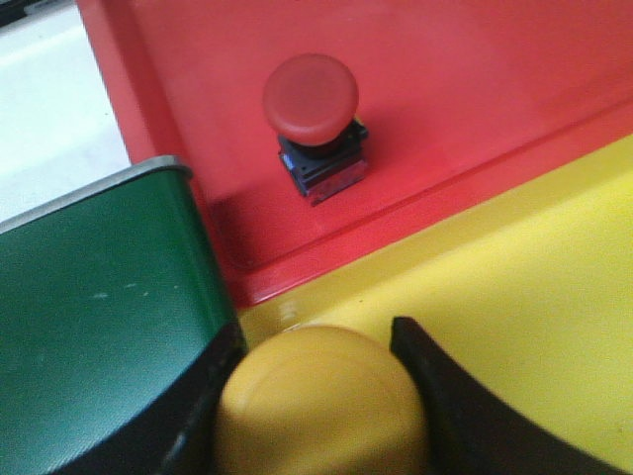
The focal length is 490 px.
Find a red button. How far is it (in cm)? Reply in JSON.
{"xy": [311, 93], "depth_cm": 20.0}
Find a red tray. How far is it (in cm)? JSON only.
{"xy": [485, 94], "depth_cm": 27.5}
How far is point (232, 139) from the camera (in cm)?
27.9
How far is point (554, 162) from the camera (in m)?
0.225
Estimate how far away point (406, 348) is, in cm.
9.6
